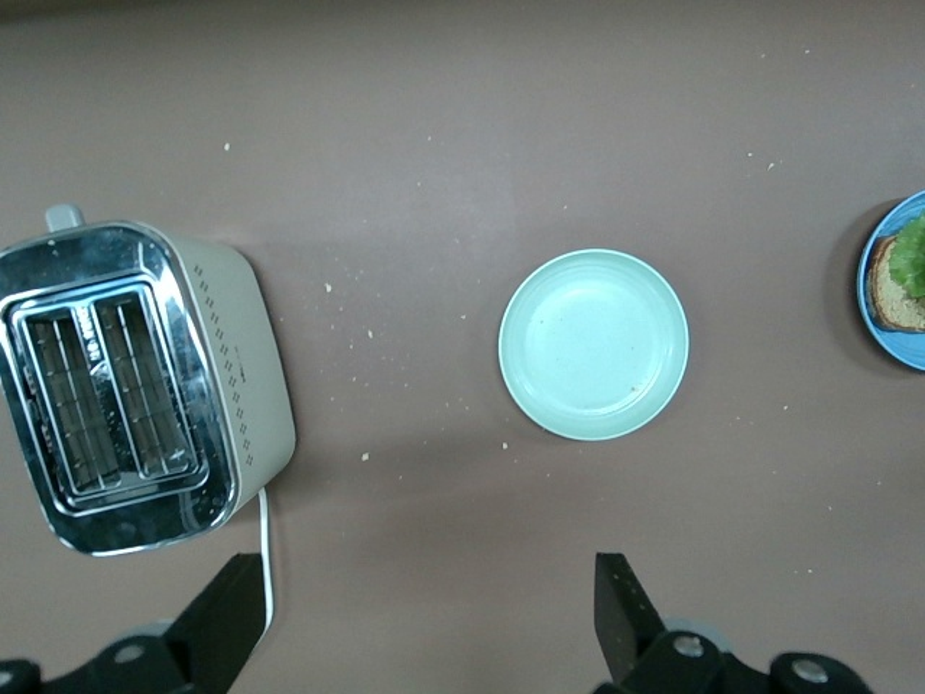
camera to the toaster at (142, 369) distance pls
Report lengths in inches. 16.9 inches
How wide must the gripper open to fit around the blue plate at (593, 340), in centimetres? 19.9 centimetres
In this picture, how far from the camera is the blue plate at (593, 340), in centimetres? 59.5 centimetres
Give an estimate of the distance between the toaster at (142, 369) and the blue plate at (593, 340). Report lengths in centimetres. 42.0 centimetres
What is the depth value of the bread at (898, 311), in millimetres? 579 millimetres
